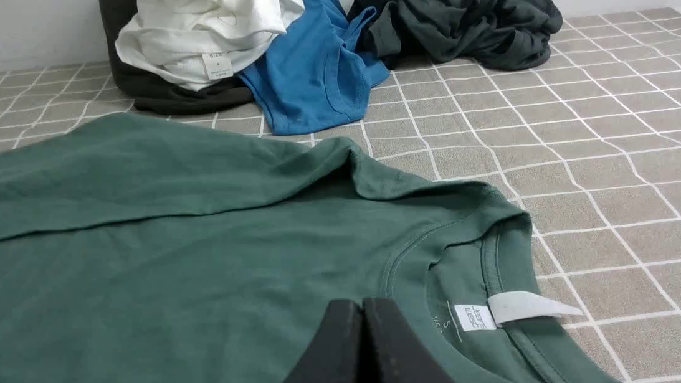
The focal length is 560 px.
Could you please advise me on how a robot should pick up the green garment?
Pinch a fold of the fabric gently and lift it slowly so that it doesn't snag or stretch.
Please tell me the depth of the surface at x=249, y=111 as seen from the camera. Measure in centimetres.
Maybe 57.5 cm.
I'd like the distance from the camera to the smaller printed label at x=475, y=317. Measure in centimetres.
Looks like 31.3 cm.
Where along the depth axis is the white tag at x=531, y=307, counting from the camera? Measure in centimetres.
30.9 cm or so.
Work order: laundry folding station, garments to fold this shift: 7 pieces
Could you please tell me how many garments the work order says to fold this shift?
The work order says to fold 7 pieces.
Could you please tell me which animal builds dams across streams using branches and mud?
Beavers build dams across streams using branches and mud.
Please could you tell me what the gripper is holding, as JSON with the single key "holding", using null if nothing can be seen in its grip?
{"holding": null}
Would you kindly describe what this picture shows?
A green garment lies spread out in front of a dark gripper on a grey-brown surface with a white grid pattern, with white, blue and dark fabric items bunched up behind it.
